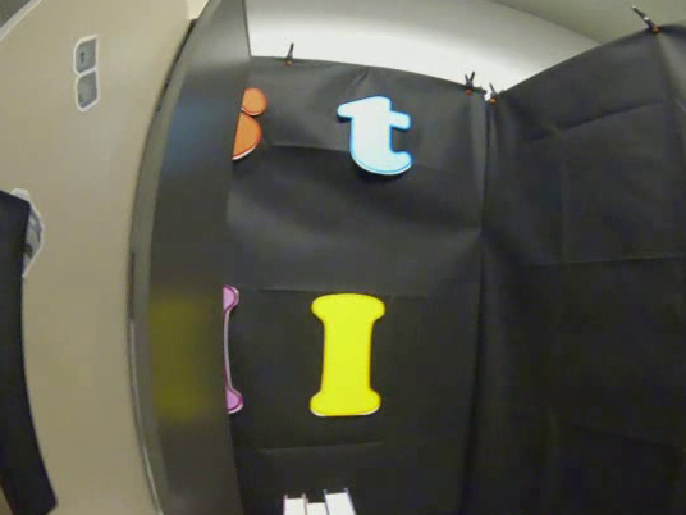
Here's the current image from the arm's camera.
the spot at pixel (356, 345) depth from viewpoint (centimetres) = 96
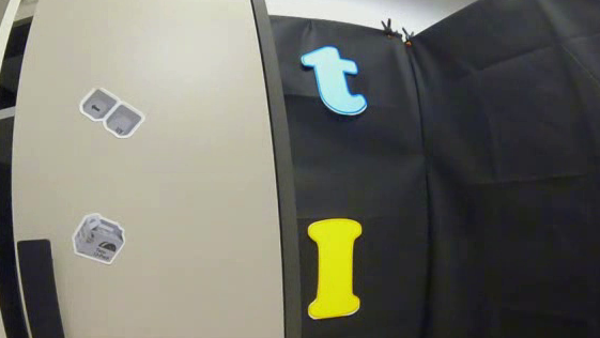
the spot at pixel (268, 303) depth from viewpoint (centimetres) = 30
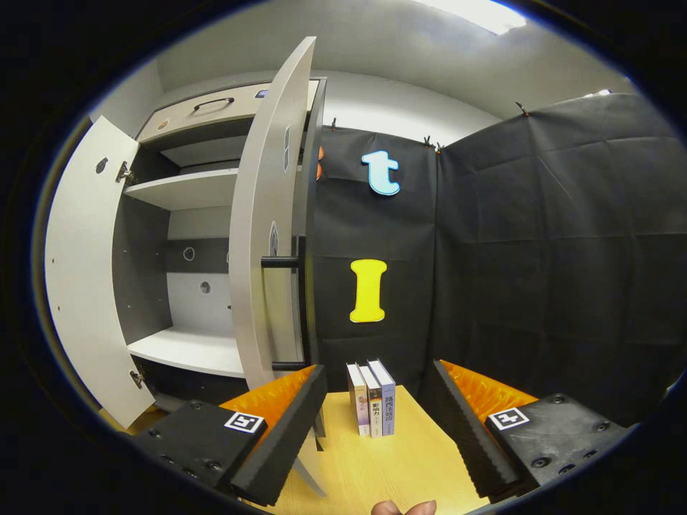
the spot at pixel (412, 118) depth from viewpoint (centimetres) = 125
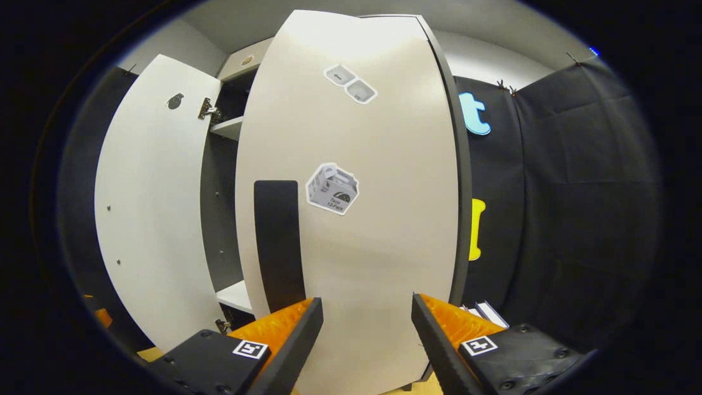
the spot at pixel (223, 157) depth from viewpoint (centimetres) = 44
